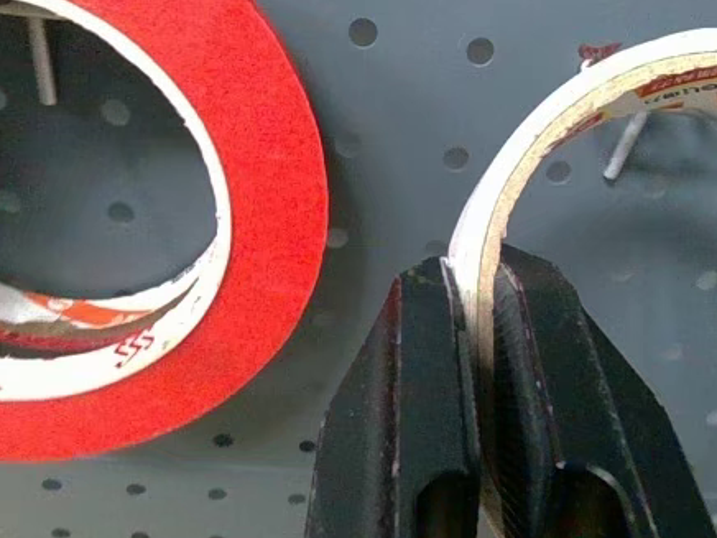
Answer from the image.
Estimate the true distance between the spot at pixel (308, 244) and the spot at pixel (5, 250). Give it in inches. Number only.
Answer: 2.9
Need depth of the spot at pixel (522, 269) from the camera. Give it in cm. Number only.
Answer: 8.1
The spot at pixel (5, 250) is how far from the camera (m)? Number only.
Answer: 0.149
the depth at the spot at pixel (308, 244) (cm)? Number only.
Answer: 12.4
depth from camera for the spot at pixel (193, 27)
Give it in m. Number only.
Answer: 0.104
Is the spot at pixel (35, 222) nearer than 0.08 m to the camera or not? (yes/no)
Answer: no
